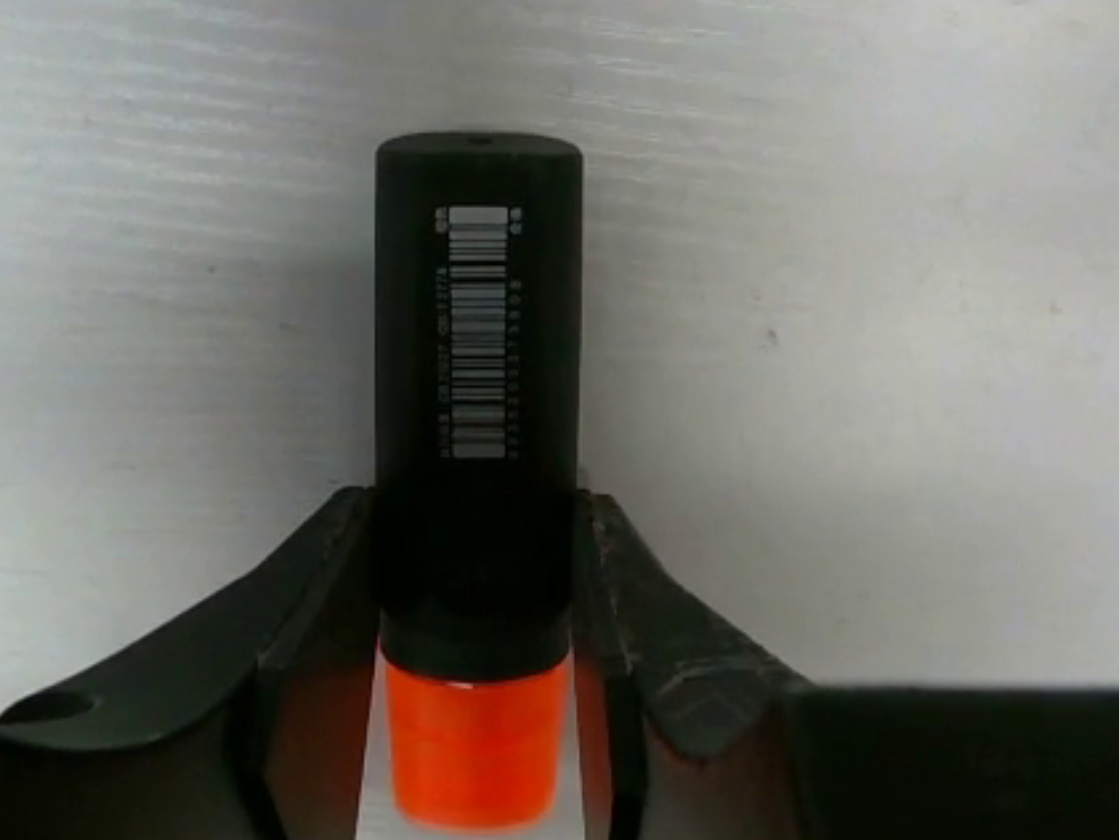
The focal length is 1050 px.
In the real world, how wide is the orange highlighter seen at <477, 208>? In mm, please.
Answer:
It's about 26 mm across.
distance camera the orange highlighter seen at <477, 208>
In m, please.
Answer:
About 0.123 m from the camera.
